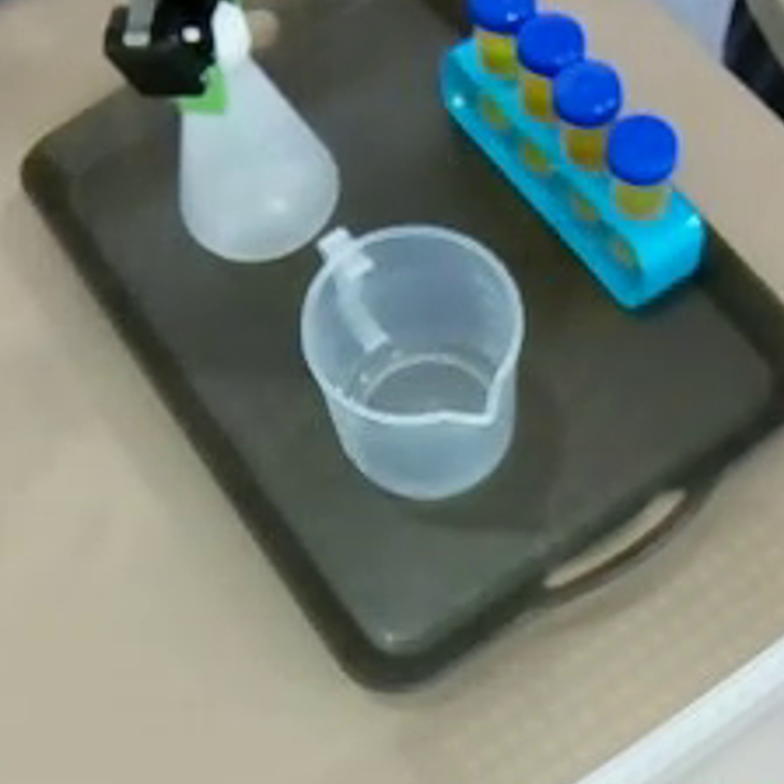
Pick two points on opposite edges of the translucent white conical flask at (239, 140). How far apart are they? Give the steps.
Physical size ~ 6.7 cm
Edge pixels: (180, 178), (293, 107)
Size in the image = sqrt((293 - 180)**2 + (178 - 107)**2) = 133 px
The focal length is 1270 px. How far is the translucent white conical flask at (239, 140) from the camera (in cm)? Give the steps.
Distance = focal length * physical size / size in the image = 1270 * 6.7 / 133 = 64.0 cm
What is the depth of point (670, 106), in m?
0.703
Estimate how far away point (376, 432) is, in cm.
54.4
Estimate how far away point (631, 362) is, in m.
0.645
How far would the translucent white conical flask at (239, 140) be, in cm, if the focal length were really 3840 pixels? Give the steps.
Distance = focal length * physical size / size in the image = 3840 * 6.7 / 133 = 193.4 cm
